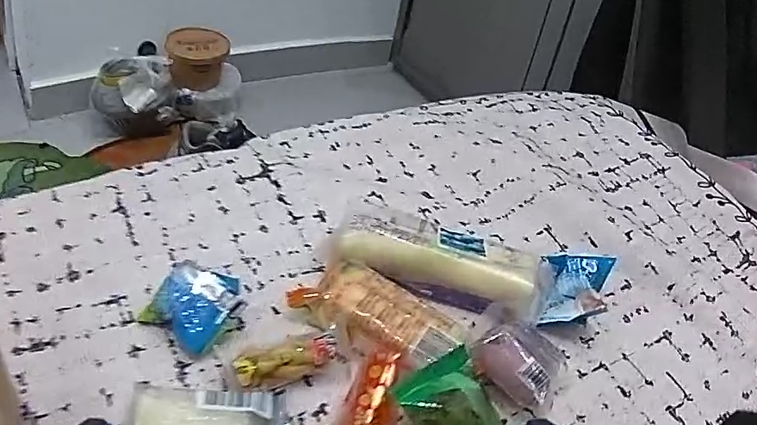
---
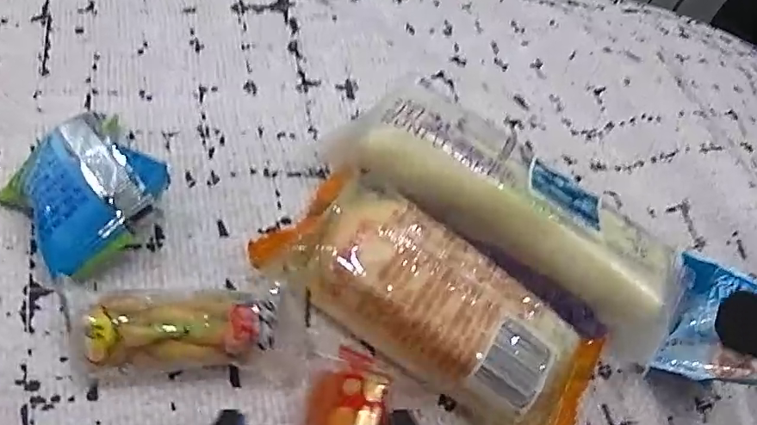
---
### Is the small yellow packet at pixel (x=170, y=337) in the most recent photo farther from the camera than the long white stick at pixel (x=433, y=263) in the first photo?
No

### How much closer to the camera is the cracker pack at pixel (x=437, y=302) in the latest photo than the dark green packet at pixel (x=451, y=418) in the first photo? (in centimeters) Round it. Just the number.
10

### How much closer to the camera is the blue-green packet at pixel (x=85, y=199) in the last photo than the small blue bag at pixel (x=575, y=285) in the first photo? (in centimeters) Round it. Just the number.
18

